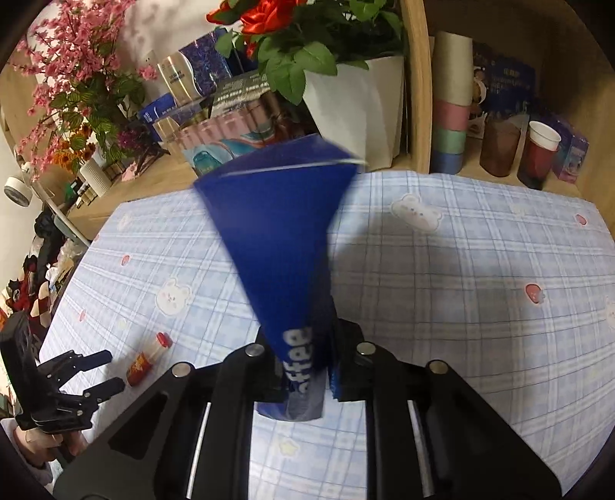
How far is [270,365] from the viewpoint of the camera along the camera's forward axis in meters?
0.074

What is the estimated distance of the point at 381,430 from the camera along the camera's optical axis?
43mm

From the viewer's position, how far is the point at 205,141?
0.364 metres

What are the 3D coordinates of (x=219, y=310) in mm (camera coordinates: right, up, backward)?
(-97, -70, -240)

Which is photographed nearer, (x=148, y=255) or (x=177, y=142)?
(x=148, y=255)

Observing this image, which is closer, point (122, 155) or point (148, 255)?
point (148, 255)

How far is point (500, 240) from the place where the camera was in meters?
0.210

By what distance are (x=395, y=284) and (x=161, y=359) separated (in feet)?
0.884

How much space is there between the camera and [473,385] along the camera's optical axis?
0.443ft

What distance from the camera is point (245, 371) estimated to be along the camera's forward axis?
66 millimetres

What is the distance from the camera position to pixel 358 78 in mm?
234

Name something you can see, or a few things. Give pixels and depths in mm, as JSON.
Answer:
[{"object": "wooden shelf", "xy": [419, 96], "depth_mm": 222}]

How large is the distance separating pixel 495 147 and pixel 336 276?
354 mm

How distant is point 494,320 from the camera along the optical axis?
162mm

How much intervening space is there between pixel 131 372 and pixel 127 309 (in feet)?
0.373

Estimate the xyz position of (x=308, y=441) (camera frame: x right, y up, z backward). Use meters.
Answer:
(0.000, -0.156, -0.142)

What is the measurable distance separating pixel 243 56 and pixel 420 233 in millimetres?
557

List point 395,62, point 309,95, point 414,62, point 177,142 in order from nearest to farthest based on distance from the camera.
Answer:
point 414,62, point 395,62, point 309,95, point 177,142
